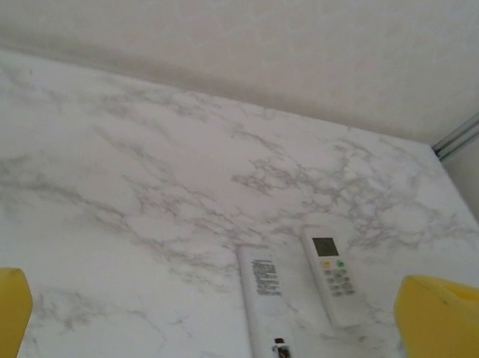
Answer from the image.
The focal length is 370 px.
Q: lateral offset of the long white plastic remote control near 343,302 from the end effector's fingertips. The sideways correction needed to align the end effector with the long white plastic remote control near 343,302 is 0.159 m right.
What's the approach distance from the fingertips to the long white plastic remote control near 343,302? Only counting the approach direction, the long white plastic remote control near 343,302 is forward of the fingertip plane by 0.249 m.
